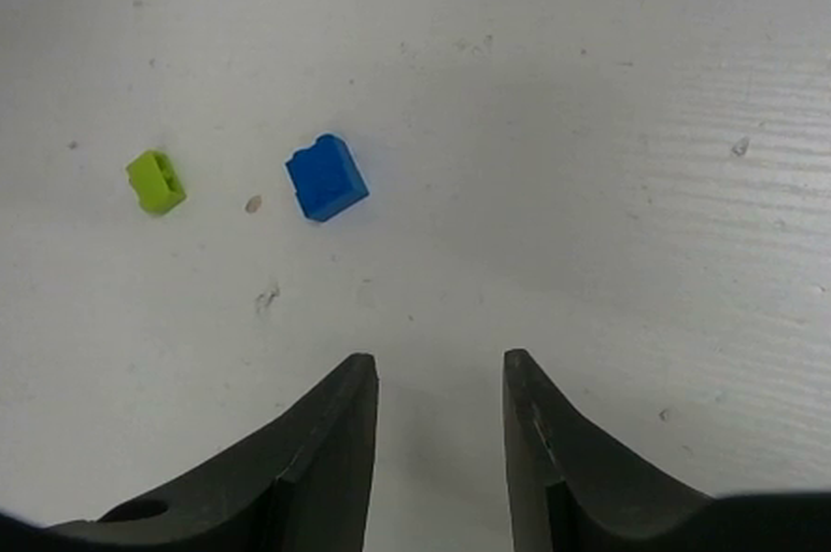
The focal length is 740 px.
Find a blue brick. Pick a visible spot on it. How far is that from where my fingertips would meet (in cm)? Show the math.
Where the fingertips would meet: at (439, 367), depth ≈ 14.9 cm
Blue brick: at (325, 178), depth ≈ 19.4 cm
Forward = object depth - fingertip depth = 19.4 - 14.9 = 4.5 cm
Right of the fingertips ≈ -3.1 cm
Down from the fingertips ≈ -4.4 cm
Total distance = √(forward² + right² + down²) = √(4.5² + (-3.1)² + (-4.4)²) = 7.0 cm
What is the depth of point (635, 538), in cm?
4.1
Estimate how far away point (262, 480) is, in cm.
8.3
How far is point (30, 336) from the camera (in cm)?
23.2
